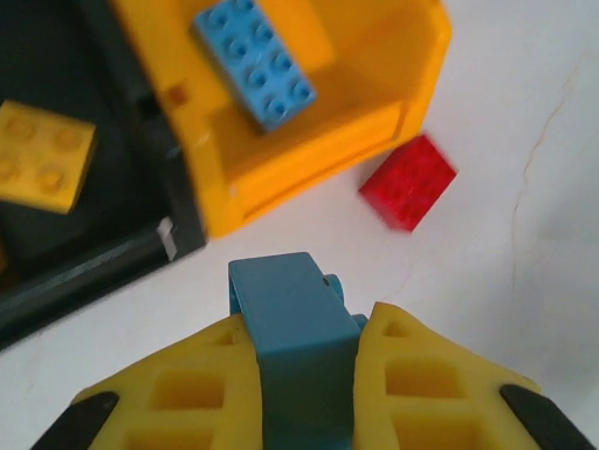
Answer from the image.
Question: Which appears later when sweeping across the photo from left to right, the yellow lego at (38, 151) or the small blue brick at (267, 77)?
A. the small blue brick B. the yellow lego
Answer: A

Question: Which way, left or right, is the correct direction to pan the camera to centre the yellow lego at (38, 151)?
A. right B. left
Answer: B

